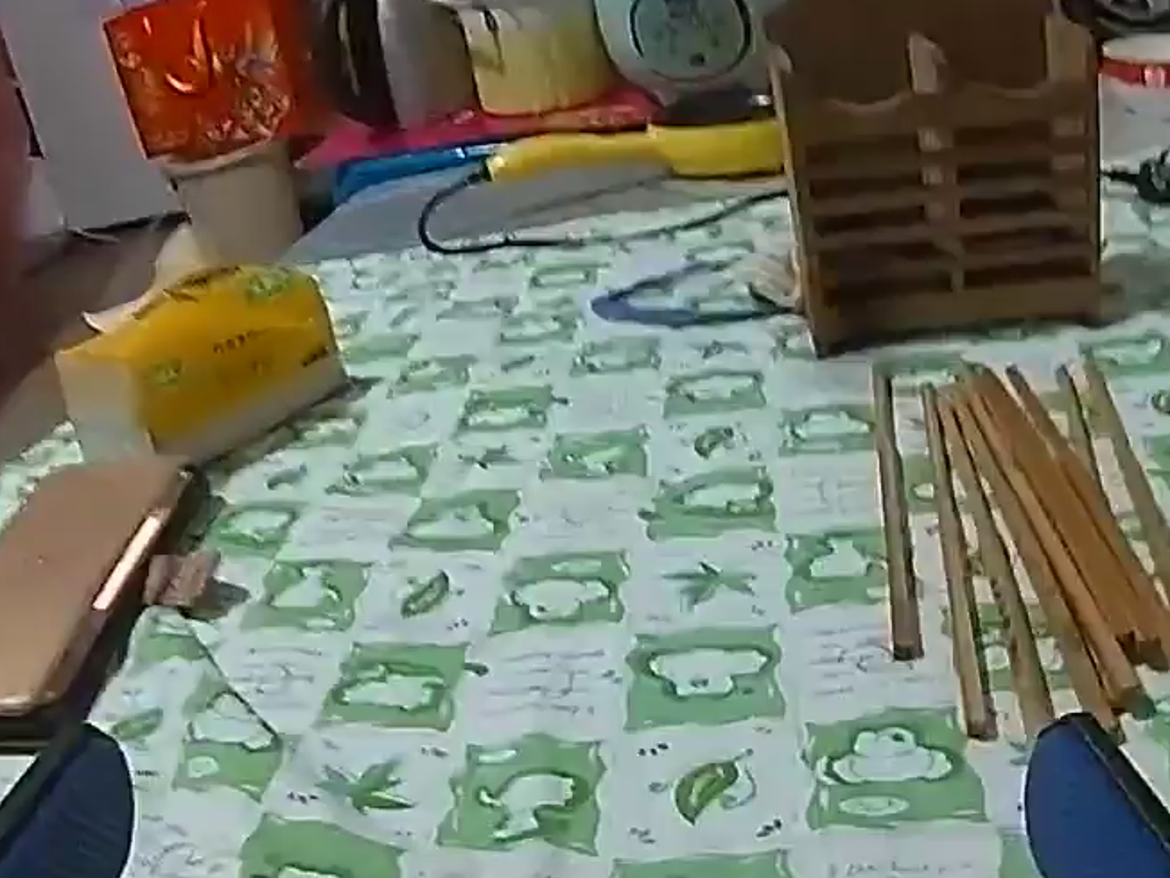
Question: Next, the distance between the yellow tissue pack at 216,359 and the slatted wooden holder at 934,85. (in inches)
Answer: Around 13.8 in.

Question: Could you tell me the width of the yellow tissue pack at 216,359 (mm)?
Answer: Around 82 mm.

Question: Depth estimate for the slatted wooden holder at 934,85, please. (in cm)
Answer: Around 46.7 cm.

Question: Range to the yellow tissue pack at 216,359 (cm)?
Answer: Around 48.9 cm.

